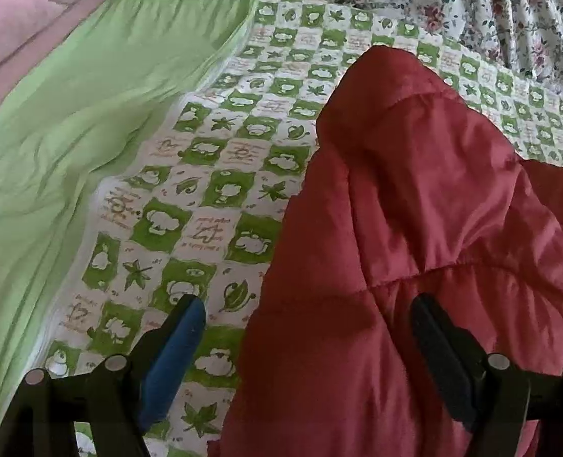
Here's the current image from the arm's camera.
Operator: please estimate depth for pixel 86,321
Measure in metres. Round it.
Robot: approximately 0.20 metres
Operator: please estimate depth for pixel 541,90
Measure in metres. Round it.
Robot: approximately 0.39 metres
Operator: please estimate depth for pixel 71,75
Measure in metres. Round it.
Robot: approximately 0.36 metres
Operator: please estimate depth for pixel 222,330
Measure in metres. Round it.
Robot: approximately 0.20 metres
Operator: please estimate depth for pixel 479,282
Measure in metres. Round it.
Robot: approximately 0.14 metres
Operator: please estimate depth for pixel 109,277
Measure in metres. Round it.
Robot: approximately 0.21 metres
